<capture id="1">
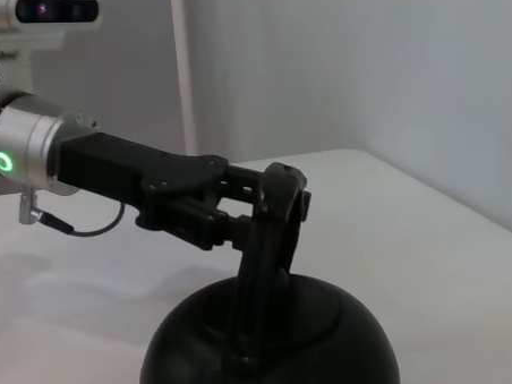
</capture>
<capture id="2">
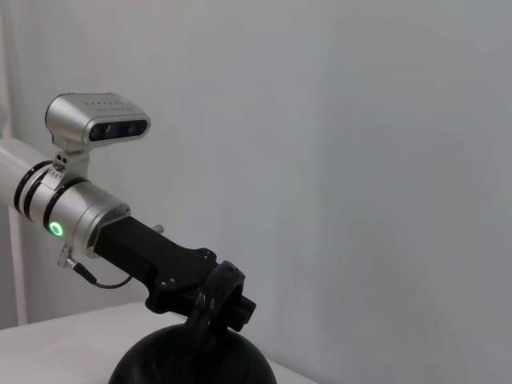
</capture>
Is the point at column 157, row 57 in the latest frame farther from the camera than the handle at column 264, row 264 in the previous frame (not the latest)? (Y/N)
Y
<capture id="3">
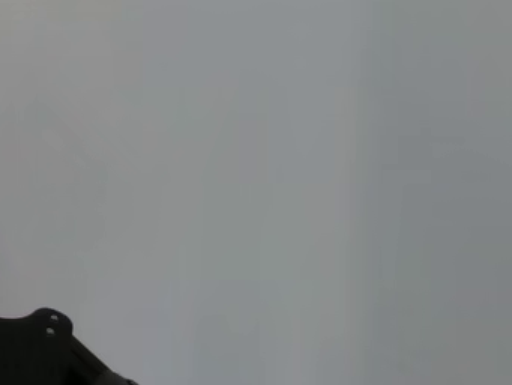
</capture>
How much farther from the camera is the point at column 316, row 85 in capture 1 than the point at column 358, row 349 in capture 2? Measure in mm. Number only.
350
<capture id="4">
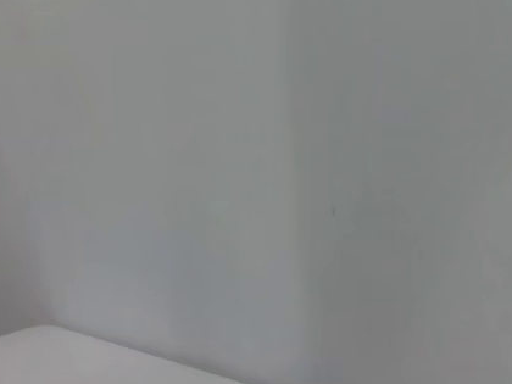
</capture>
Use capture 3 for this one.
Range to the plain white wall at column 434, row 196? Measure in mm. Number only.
489
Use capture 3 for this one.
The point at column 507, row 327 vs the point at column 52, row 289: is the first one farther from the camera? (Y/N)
N
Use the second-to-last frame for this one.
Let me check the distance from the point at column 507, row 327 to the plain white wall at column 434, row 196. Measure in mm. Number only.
79
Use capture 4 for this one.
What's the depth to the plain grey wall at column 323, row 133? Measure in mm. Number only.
521
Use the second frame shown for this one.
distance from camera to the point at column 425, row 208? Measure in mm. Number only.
446
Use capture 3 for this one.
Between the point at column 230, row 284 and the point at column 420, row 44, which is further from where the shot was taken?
point at column 230, row 284
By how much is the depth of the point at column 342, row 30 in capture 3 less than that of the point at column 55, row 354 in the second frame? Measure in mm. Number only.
135
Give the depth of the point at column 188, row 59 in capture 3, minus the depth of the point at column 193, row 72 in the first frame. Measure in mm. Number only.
-703
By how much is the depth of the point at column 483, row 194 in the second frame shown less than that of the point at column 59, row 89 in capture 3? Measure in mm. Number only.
329
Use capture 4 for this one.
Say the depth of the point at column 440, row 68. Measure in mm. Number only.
453
